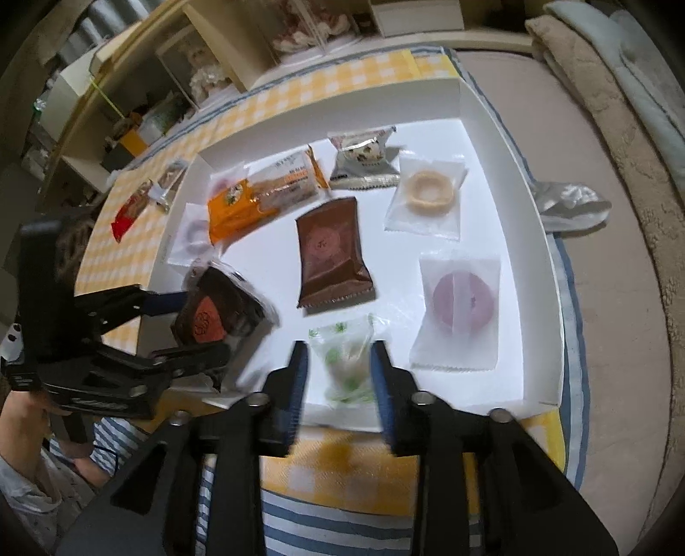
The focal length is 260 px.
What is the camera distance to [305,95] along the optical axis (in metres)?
0.301

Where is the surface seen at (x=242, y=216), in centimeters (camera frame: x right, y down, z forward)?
(-8.5, -5.8, 22.5)

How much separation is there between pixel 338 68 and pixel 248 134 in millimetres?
178

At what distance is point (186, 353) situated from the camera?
13.8 cm

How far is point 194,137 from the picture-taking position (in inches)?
15.06

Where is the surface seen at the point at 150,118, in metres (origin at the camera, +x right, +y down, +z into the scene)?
(-0.506, -0.440, 0.486)

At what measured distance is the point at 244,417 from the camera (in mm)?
66

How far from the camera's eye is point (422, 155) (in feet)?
0.676

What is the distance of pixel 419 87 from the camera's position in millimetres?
192

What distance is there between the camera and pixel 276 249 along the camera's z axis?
0.220 metres

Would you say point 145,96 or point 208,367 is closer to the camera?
point 208,367

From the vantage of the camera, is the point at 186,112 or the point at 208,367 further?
the point at 186,112

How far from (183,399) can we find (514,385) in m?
0.262

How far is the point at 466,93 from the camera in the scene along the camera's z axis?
0.565 ft

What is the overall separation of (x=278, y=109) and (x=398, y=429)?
390 millimetres

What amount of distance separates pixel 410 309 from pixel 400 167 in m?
0.123

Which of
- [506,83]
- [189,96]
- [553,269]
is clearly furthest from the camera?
[189,96]
